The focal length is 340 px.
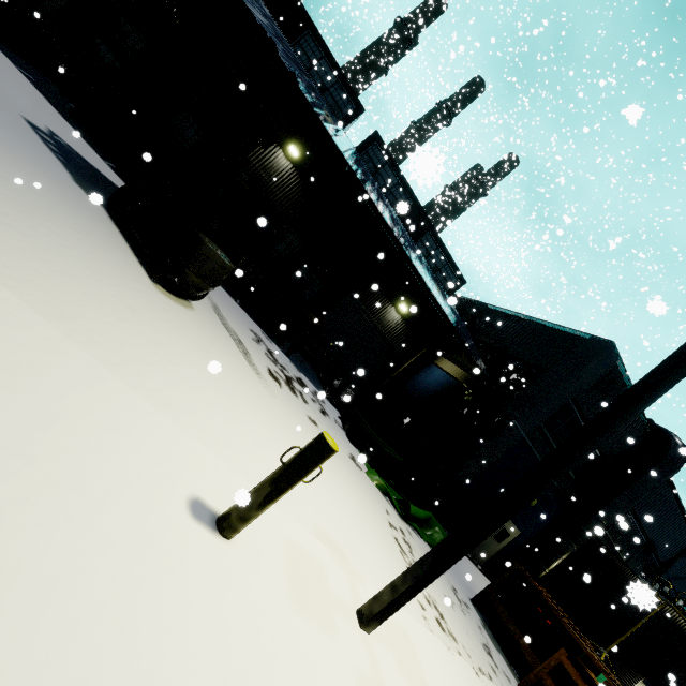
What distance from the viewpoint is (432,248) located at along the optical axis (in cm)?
2202

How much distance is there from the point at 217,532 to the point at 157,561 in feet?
2.20

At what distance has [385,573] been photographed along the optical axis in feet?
18.7

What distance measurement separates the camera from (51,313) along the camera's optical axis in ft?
10.5

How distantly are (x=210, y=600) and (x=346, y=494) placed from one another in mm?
4911

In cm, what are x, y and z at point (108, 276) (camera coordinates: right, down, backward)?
(-322, -92, -472)

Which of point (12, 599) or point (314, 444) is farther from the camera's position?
point (314, 444)

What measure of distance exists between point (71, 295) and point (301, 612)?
3861 mm

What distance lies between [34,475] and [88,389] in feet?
2.98

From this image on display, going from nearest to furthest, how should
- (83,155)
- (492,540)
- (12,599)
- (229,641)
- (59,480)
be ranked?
(12,599)
(59,480)
(229,641)
(83,155)
(492,540)

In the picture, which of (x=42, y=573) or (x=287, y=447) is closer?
(x=42, y=573)

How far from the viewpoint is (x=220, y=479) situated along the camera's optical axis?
3320 mm

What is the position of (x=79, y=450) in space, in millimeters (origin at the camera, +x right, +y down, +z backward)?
(-1714, 702, -2234)

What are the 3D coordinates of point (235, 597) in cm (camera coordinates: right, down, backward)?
(-78, 184, -248)

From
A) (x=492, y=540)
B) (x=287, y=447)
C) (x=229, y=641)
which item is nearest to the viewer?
(x=229, y=641)

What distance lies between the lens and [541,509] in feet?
52.3

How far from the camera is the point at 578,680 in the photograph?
23.7 ft

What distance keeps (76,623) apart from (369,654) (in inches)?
115

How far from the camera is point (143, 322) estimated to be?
15.2ft

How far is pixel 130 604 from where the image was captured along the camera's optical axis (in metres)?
1.83

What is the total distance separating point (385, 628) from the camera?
4.03 m

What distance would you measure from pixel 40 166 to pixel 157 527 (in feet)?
20.0

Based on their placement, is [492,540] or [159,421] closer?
[159,421]
